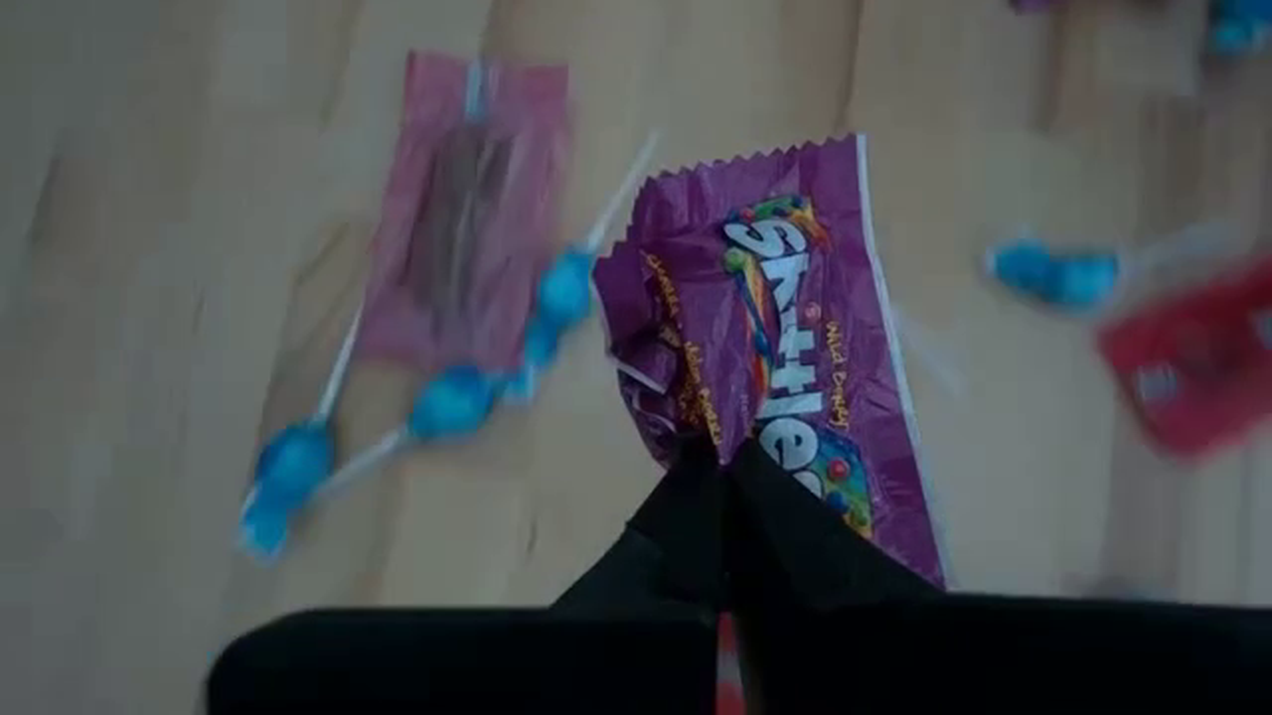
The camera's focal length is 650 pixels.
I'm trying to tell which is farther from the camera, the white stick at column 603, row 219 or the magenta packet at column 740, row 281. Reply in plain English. For the white stick at column 603, row 219 versus the magenta packet at column 740, row 281, the deeper object is the white stick.
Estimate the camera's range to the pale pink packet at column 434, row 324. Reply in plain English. By my estimate, the pale pink packet at column 434, row 324 is 221 millimeters from the camera.
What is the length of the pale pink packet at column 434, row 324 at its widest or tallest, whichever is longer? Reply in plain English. A ruler laid along the pale pink packet at column 434, row 324 would read about 112 millimeters.
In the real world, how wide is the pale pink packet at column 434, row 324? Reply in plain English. The physical width of the pale pink packet at column 434, row 324 comes out to 60 millimeters.
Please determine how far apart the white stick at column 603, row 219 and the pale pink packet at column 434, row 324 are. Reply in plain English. The white stick at column 603, row 219 and the pale pink packet at column 434, row 324 sit about 69 millimeters from each other.
